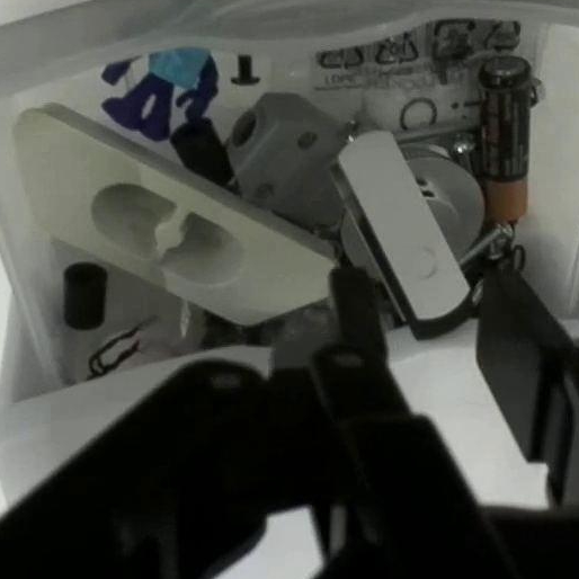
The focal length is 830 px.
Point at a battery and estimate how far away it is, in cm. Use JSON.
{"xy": [502, 69], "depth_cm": 21.9}
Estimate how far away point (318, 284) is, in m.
0.22
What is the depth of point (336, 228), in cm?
23.7
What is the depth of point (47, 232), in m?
0.22
